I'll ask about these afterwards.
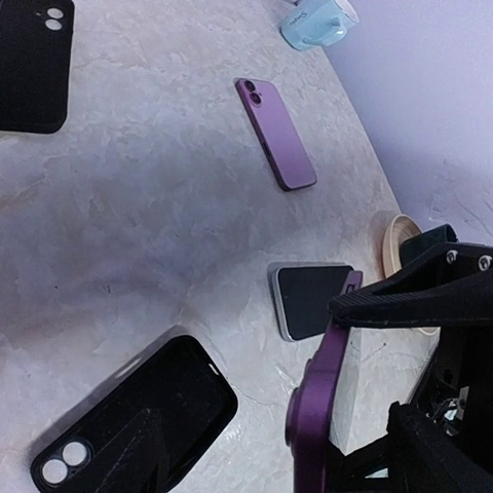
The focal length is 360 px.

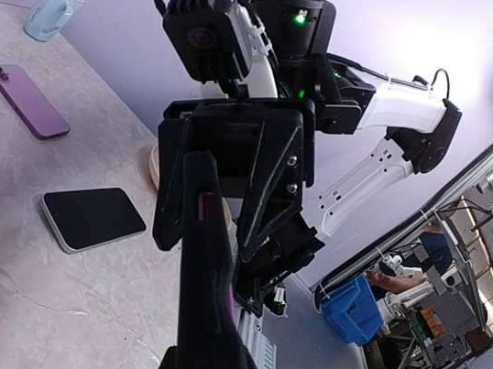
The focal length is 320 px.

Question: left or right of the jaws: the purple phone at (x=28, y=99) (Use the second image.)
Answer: Left

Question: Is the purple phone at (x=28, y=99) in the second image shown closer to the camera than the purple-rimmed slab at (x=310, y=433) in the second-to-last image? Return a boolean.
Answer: False

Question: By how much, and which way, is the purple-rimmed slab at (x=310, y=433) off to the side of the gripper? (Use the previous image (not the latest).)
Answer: Right 0.008 m

